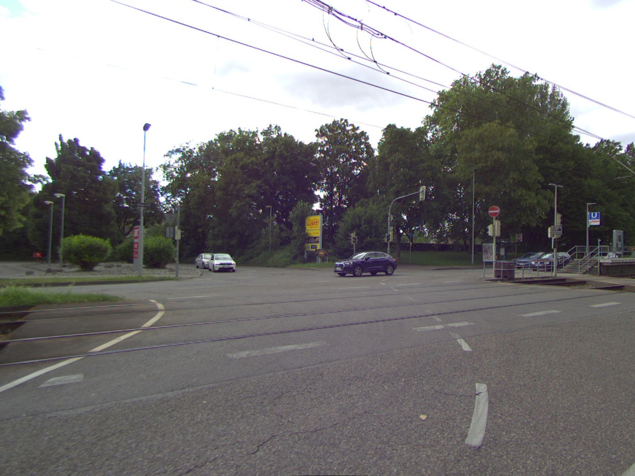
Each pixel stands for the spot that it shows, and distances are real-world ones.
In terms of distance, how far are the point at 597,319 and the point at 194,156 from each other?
184 feet

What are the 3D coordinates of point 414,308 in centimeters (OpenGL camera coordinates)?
(214, -149, -854)

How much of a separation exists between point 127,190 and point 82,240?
144ft

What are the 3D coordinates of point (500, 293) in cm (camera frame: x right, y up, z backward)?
(540, -157, -1131)

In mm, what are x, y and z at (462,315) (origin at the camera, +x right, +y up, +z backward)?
(2875, -1464, -7602)

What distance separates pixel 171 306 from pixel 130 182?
6557cm

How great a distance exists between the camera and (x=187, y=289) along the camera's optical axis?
474 inches

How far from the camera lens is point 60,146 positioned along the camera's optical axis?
1778 inches

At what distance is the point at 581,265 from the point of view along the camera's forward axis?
25.8 meters

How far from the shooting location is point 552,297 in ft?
34.2

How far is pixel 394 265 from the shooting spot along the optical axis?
2600 centimetres

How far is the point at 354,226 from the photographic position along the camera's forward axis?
37433 millimetres

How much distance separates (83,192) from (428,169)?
4017cm

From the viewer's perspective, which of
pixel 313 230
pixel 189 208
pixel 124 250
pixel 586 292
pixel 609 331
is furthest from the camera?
pixel 189 208

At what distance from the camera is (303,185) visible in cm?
4919

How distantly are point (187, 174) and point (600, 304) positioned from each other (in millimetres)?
48135

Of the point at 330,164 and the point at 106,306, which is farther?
the point at 330,164

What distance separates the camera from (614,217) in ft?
155

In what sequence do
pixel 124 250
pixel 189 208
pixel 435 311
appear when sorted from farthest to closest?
pixel 189 208
pixel 124 250
pixel 435 311

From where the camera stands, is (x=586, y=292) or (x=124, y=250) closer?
(x=586, y=292)

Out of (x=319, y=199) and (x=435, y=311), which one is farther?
(x=319, y=199)

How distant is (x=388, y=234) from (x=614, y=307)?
24.0 m

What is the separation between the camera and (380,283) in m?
14.3
